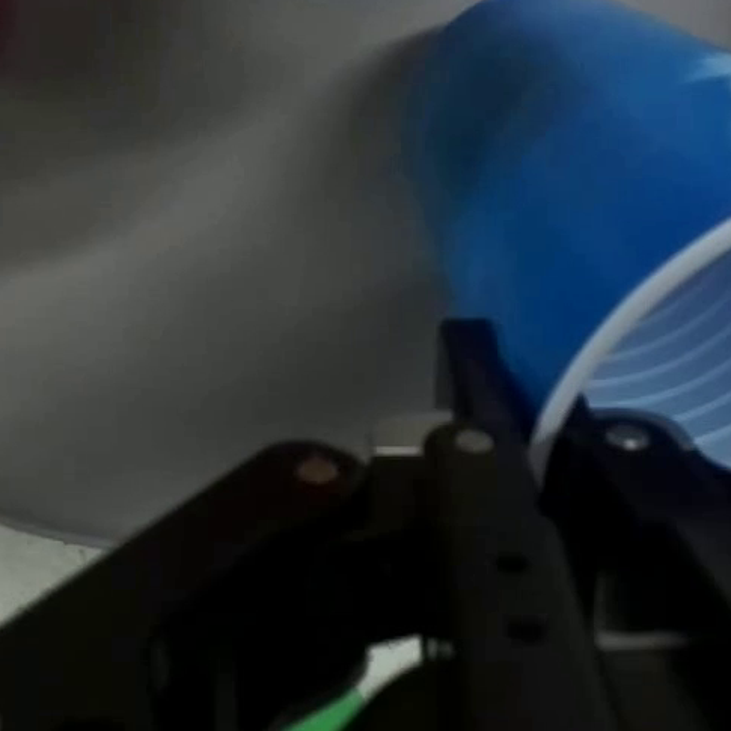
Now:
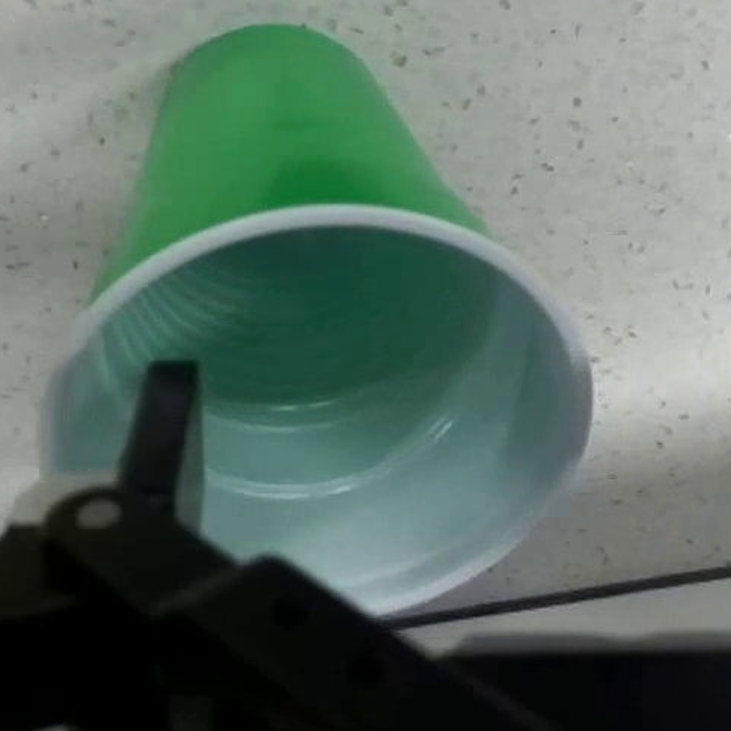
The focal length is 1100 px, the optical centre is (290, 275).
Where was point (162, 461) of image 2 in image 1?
on the gripper
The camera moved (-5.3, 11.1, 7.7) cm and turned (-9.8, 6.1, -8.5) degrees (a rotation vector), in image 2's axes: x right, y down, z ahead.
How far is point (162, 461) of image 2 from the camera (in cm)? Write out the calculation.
In image 1: it moves with the camera, so can't triangulate
Estimated depth ≈ 12.7 cm
